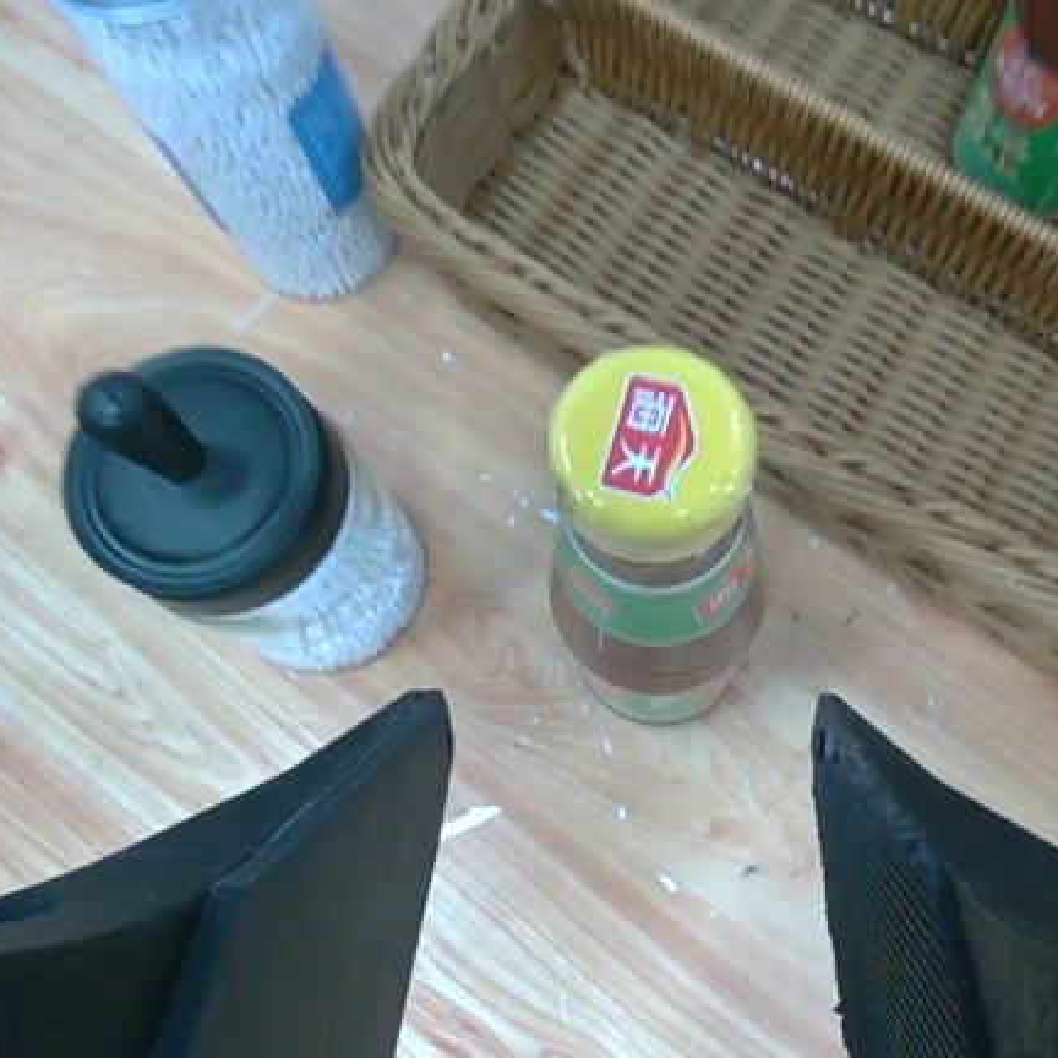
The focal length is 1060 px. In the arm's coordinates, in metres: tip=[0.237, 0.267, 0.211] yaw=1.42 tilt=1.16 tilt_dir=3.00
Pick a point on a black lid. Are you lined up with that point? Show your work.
Black lid: at (206, 459)
Spot straight below the gripper: (646, 816)
Offset right in the picture ≈ -0.100 m
Offset up in the picture ≈ 0.073 m
Picture right, in the arm's axes = (cos(yaw), sin(yaw)) = (cos(1.42), sin(1.42)) = (0.150, 0.989)
Picture up, in the arm's axes = (-sin(yaw), cos(yaw)) = (-0.989, 0.150)
Move = offset right · picture right + offset up · picture up = -0.100 · (0.150, 0.989) + 0.073 · (-0.989, 0.150) = (-0.087, -0.088) m
New position = tip + move = (0.237, 0.267) + (-0.087, -0.088) = (0.150, 0.179) m
Length of the move = √((-0.087)² + (-0.088)²) = 0.124 m
Lined up (within 0.02 m)? 0.124 ≥ 0.02, so no
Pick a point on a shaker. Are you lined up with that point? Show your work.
Shaker: at (219, 67)
Spot straight below the gripper: (646, 816)
Offset right in the picture ≈ -0.108 m
Offset up in the picture ≈ 0.176 m
Picture right, in the arm's axes = (cos(yaw), sin(yaw)) = (cos(1.42), sin(1.42)) = (0.150, 0.989)
Picture up, in the arm's axes = (-sin(yaw), cos(yaw)) = (-0.989, 0.150)
Move = offset right · picture right + offset up · picture up = -0.108 · (0.150, 0.989) + 0.176 · (-0.989, 0.150) = (-0.190, -0.080) m
New position = tip + move = (0.237, 0.267) + (-0.190, -0.080) = (0.047, 0.187) m
Length of the move = √((-0.190)² + (-0.080)²) = 0.206 m
Lined up (within 0.02 m)? 0.206 ≥ 0.02, so no
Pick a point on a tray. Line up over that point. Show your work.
Tray: at (660, 177)
Spot straight below the gripper: (646, 816)
Offset right in the picture ≈ 0.003 m
Offset up in the picture ≈ 0.222 m
Picture right, in the arm's axes = (cos(yaw), sin(yaw)) = (cos(1.42), sin(1.42)) = (0.150, 0.989)
Picture up, in the arm's axes = (-sin(yaw), cos(yaw)) = (-0.989, 0.150)
Move = offset right · picture right + offset up · picture up = 0.003 · (0.150, 0.989) + 0.222 · (-0.989, 0.150) = (-0.219, 0.036) m
New position = tip + move = (0.237, 0.267) + (-0.219, 0.036) = (0.018, 0.303) m
Length of the move = √((-0.219)² + 0.036²) = 0.222 m
Lined up to begin with (within 0.02 m)? 0.222 ≥ 0.02, so no
